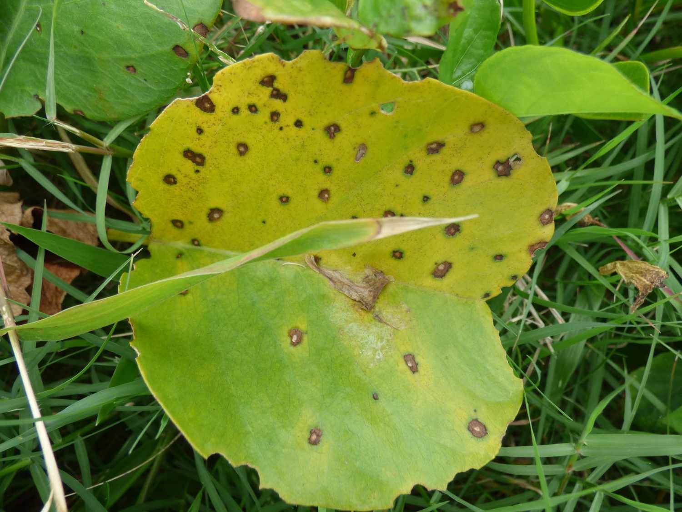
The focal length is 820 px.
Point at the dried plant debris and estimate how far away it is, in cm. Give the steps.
Pixel: (637, 276)
Opposite edges: (599, 267), (663, 286)
Span in the image = sqrt((663 - 599)^2 + (286 - 267)^2) = 67 px
Physical span ≈ 1.5 cm
Depth = focal length * physical span / span in the image = 820 * 1.5 / 67 = 18.4 cm
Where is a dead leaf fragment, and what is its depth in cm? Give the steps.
Pixel: (353, 287)
Opposite edges: (305, 262), (380, 292)
Span in the image = sqrt((380 - 305)^2 + (292 - 262)^2) = 81 px
Physical span ≈ 1.7 cm
Depth = focal length * physical span / span in the image = 820 * 1.7 / 81 = 17.2 cm
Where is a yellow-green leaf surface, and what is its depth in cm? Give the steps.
Pixel: (350, 171)
Opposite edges: (142, 140), (555, 202)
Span in the image = sqrt((555 - 142)^2 + (202 - 140)^2) = 418 px
Physical span ≈ 8.4 cm
Depth = focal length * physical span / span in the image = 820 * 8.4 / 418 = 16.5 cm
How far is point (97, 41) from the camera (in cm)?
17.7
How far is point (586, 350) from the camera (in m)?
0.208
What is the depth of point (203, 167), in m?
0.165
